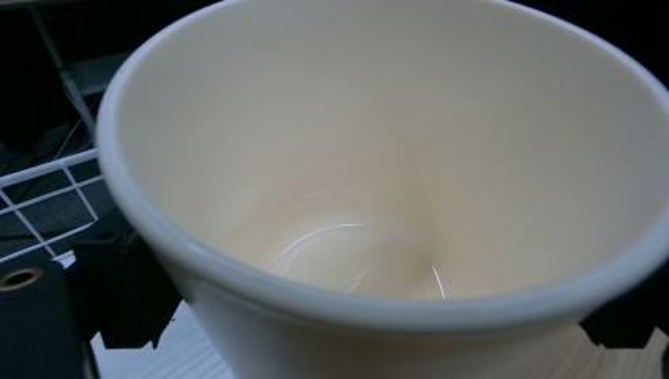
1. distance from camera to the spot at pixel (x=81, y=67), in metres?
1.43 metres
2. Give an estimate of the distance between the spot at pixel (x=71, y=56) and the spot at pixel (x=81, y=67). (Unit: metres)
0.14 metres
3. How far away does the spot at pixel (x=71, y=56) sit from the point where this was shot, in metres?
1.51 metres
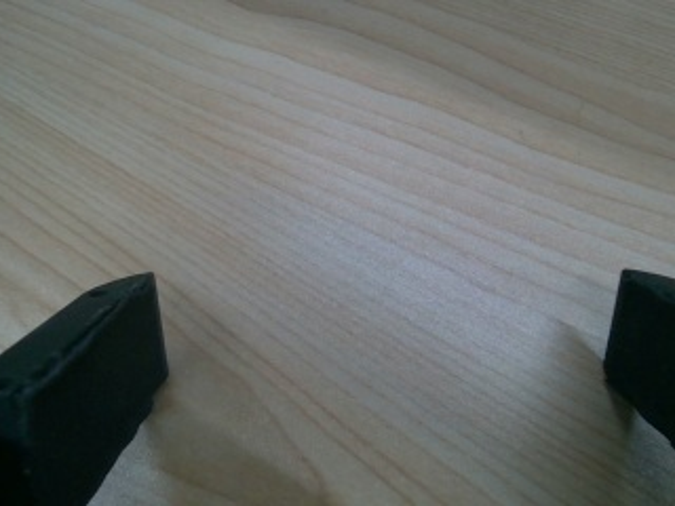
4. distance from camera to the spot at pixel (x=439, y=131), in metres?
0.13 metres
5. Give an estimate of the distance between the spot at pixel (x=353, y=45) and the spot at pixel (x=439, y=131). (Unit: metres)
0.04 metres
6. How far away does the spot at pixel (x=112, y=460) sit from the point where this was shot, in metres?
0.07 metres
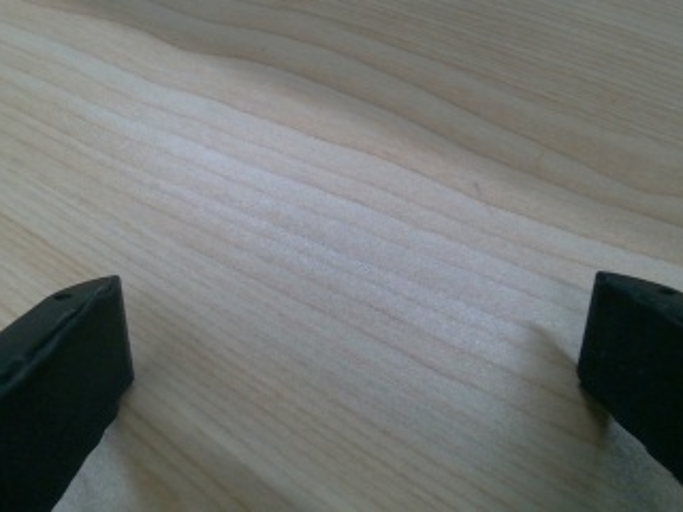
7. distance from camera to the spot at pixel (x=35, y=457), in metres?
0.06 metres
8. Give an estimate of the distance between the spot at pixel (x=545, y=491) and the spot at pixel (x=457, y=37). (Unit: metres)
0.13 metres
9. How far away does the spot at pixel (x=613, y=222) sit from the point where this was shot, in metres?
0.12 metres
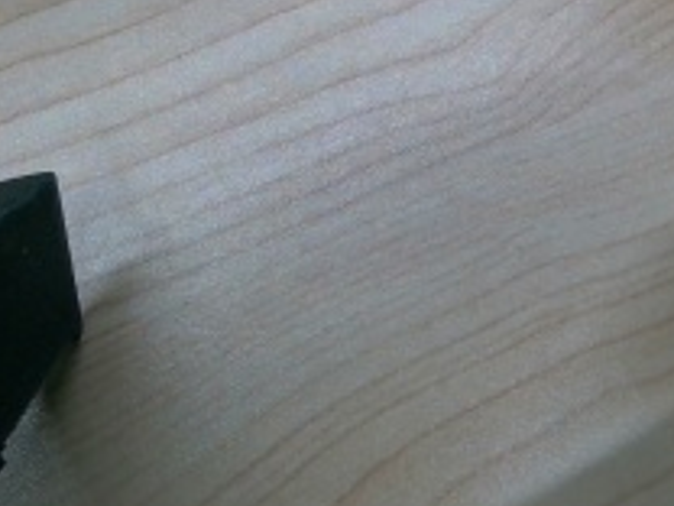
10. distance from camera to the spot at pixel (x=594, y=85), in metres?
0.11 metres
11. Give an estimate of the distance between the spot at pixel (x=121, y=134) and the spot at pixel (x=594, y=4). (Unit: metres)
0.08 metres
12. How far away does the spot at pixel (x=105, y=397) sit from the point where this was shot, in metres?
0.10 metres
